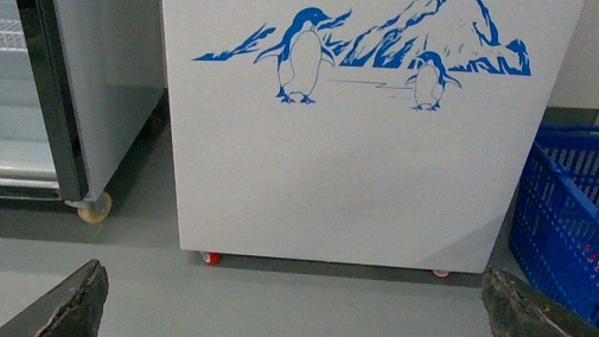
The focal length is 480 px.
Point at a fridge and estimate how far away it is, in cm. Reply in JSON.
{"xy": [371, 81], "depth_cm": 61.2}
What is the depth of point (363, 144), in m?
0.66
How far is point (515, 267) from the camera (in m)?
0.82
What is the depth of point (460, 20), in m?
0.56
